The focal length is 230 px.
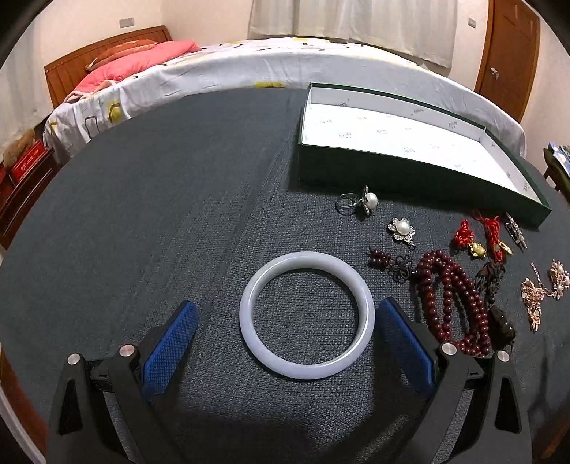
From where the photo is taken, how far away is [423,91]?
0.400m

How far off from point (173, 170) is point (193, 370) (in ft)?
0.612

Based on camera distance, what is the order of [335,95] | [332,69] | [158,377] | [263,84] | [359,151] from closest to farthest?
[158,377]
[359,151]
[335,95]
[332,69]
[263,84]

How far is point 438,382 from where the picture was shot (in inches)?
1.86

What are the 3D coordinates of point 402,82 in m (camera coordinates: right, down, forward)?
(0.284, -0.370, 0.405)

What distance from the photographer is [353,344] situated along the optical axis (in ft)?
0.314

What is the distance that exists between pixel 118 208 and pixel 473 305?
11.52 inches

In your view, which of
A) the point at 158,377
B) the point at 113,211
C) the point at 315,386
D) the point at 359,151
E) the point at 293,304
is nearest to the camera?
the point at 158,377

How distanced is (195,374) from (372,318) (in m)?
0.095

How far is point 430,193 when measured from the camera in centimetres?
16.1

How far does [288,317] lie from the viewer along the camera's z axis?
111mm

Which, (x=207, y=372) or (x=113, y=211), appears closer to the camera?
(x=207, y=372)

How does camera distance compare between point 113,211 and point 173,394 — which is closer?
point 173,394

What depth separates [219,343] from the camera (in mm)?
102

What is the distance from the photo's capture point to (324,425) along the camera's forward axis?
0.243 ft

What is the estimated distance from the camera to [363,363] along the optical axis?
0.093m

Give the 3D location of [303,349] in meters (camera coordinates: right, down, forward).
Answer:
(0.009, 0.058, 0.100)

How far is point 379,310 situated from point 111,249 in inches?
7.70

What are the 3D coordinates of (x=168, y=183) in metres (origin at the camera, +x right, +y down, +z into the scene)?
(-0.111, -0.046, 0.190)

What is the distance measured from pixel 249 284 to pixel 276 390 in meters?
0.057

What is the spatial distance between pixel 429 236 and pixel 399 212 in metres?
0.031

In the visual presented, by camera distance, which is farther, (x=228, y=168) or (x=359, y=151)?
(x=228, y=168)

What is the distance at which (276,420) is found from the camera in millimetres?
76
